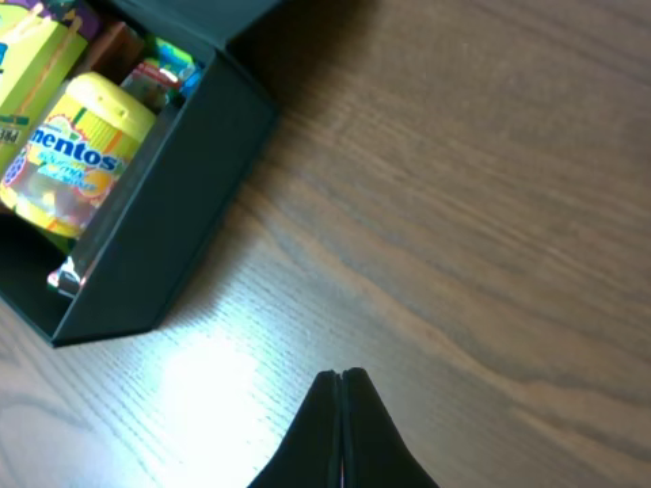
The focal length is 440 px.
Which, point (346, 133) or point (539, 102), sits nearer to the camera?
point (539, 102)

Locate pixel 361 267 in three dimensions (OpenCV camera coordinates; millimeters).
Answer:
(22, 14, 270)

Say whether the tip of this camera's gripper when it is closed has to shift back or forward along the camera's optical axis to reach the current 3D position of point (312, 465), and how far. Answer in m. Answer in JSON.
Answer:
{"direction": "back", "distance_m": 0.037}

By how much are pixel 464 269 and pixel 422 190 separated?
0.053 metres

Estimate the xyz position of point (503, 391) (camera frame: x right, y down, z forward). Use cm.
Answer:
(9.8, 8.1, 24.0)

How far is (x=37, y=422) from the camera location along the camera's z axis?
13.09 inches

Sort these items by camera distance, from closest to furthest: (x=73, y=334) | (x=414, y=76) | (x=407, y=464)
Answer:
(x=407, y=464) → (x=73, y=334) → (x=414, y=76)

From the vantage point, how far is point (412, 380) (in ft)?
0.836

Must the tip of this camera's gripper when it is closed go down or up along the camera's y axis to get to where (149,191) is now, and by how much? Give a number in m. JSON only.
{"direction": "up", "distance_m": 0.062}

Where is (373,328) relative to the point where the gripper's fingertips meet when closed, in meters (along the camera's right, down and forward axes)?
(0.027, 0.016, 0.169)

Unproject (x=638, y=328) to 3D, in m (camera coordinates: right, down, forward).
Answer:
(0.163, 0.044, 0.224)

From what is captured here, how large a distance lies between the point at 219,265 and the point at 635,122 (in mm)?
261

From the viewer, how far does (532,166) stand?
0.808ft

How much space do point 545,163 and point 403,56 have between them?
10.9 cm

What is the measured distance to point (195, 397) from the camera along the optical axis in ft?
0.969

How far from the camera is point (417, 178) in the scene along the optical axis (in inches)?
10.42

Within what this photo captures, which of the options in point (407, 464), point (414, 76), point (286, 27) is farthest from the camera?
point (286, 27)

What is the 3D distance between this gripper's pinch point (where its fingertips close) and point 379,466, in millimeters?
39

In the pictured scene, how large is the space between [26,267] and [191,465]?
168 mm

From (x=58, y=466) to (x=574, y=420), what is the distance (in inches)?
13.63

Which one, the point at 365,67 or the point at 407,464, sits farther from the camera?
the point at 365,67

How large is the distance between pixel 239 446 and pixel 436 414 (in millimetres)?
127

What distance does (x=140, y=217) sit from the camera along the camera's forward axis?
240 mm

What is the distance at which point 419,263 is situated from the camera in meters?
0.260

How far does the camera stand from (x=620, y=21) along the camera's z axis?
23.9 centimetres

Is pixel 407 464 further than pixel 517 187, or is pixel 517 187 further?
pixel 517 187

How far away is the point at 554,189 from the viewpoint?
242mm
